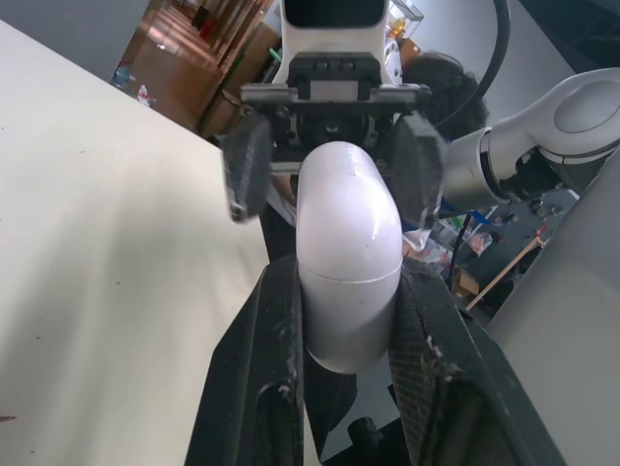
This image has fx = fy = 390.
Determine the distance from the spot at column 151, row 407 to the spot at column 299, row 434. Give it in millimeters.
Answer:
Somewhere around 170 mm.
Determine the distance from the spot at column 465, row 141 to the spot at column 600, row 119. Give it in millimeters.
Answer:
Somewhere around 92 mm.
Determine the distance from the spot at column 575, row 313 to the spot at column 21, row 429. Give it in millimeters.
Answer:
Somewhere around 284 mm.
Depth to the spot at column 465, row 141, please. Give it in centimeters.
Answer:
Somewhere near 31.4 cm.
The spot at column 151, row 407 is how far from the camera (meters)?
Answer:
Around 0.199 m.
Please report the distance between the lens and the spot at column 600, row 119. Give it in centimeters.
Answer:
Roughly 24.1 cm from the viewpoint.
